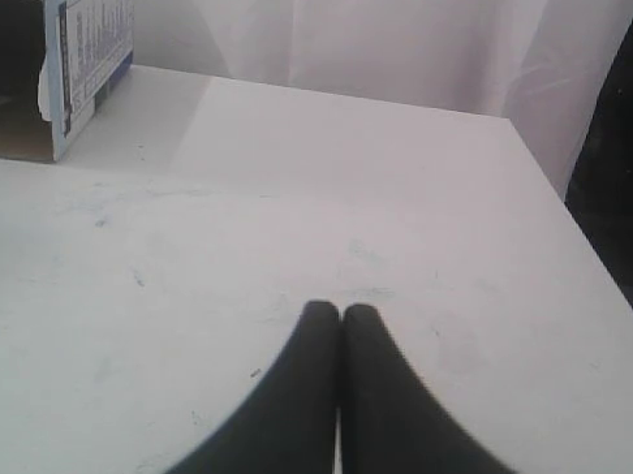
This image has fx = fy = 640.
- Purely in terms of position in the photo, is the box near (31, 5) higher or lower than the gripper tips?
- The box near (31, 5) is higher in the photo.
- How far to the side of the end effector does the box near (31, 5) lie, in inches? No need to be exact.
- Looks like 8in left.
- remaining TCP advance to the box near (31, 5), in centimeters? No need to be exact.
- 36cm more.
